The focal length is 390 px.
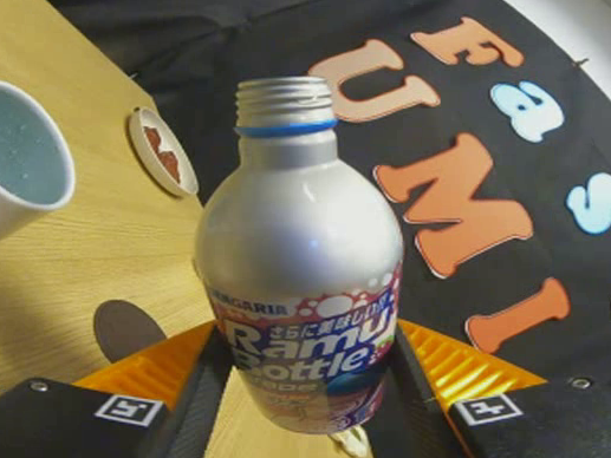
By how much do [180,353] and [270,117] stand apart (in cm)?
9.1

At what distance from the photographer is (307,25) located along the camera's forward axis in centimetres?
92.4

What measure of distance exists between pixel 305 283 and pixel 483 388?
6.2 cm

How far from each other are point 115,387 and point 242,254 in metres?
0.060

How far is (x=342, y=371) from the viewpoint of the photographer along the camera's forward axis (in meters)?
0.119

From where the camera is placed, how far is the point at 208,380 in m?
0.109

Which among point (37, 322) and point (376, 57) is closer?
point (37, 322)

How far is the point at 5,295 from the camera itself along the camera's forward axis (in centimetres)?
18.7

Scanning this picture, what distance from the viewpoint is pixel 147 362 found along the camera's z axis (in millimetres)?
111

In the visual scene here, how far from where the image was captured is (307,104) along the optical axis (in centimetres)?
9.7

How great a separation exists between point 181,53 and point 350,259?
1.016 m

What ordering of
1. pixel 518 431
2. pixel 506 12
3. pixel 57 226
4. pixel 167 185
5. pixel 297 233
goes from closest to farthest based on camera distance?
pixel 518 431 → pixel 297 233 → pixel 57 226 → pixel 167 185 → pixel 506 12

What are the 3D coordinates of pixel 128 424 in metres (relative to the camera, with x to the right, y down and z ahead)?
(-0.039, 0.052, 0.070)

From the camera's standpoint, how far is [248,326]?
0.361 feet

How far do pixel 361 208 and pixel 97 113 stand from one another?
0.471 meters

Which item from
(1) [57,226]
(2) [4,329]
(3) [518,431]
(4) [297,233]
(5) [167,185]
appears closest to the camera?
(3) [518,431]

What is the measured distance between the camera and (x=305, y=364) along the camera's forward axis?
115mm

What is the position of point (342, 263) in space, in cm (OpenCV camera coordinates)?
(0.9, 1.0, 9.9)

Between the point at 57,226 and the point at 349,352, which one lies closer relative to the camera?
the point at 349,352

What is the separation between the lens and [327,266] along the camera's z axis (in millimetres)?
98

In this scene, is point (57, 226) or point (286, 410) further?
point (57, 226)

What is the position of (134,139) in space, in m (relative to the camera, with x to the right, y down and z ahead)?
(-0.258, -0.149, 0.526)

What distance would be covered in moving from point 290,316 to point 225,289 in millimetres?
20
